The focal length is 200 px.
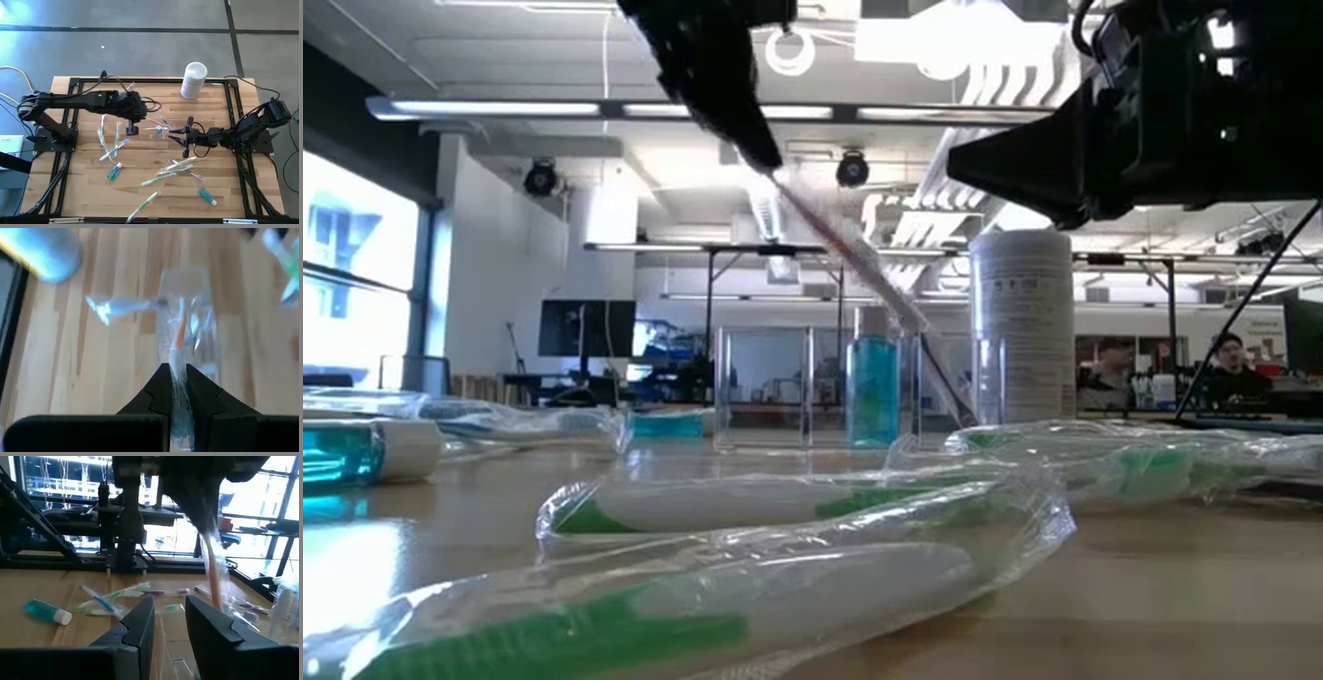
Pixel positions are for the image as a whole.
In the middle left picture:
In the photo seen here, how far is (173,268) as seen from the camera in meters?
0.34

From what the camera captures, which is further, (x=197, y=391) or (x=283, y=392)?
(x=283, y=392)

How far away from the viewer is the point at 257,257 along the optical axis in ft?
1.04

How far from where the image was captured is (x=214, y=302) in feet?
1.02

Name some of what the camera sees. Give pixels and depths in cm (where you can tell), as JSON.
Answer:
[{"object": "toothbrush", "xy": [178, 346]}, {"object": "cup", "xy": [200, 290], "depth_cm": 32.2}]

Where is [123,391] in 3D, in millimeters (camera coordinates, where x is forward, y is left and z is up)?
(306, 40, -78)

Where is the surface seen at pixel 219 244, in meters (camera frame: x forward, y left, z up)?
(0.338, -0.119, 0.163)

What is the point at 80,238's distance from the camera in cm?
40.3

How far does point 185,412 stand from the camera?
0.267 ft

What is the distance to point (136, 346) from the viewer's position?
32.1cm

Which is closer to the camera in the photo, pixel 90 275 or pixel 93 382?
pixel 93 382

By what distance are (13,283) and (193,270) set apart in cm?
33.7

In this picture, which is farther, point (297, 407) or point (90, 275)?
point (90, 275)

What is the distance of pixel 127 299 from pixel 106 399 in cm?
16.7

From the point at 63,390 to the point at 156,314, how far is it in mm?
194

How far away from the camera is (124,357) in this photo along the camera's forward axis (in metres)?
0.32

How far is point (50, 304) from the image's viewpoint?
376 millimetres

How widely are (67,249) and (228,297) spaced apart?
283 millimetres
